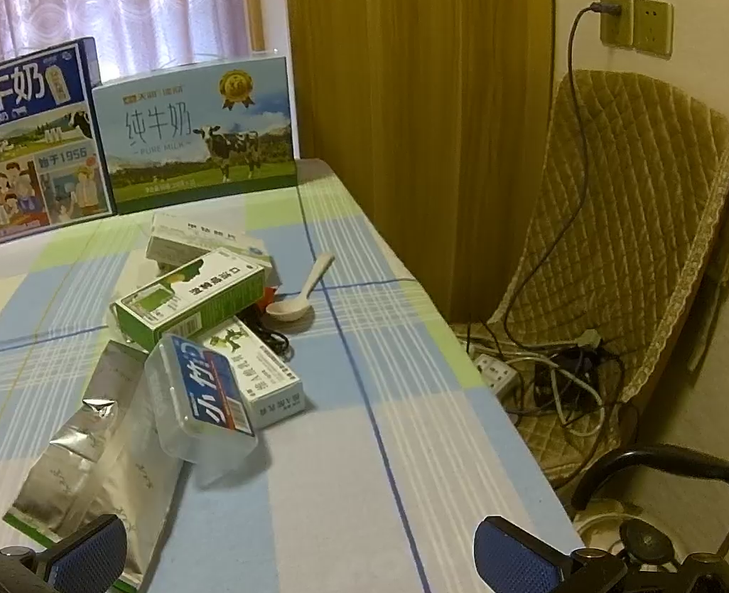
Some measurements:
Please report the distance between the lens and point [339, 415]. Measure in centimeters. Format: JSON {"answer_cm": 36.6}
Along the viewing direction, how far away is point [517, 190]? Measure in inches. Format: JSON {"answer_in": 42.2}
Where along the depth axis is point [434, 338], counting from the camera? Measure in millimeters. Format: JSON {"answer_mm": 450}
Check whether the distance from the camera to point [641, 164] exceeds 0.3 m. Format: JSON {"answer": true}
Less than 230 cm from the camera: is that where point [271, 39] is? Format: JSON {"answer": true}
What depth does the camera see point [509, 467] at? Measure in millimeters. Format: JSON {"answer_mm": 323}
